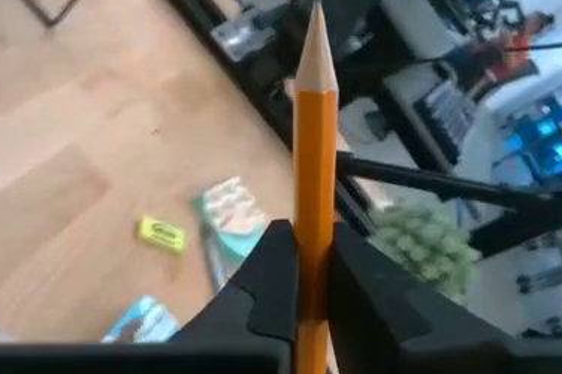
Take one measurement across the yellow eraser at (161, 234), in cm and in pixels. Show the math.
Actual size ≈ 4.3 cm
Edges: (139, 225), (184, 243)
Size in pixels = √((184 − 139)² + (243 − 225)²) = 48 px
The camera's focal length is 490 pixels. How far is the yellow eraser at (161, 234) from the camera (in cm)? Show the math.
Distance = focal length × actual size ÷ size in pixels = 490 × 4.3 ÷ 48 = 43.9 cm
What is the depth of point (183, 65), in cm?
57.3
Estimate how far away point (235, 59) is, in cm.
63.5
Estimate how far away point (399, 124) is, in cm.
101.6
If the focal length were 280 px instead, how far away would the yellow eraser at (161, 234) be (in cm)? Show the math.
Distance = focal length × actual size ÷ size in pixels = 280 × 4.3 ÷ 48 = 25.1 cm
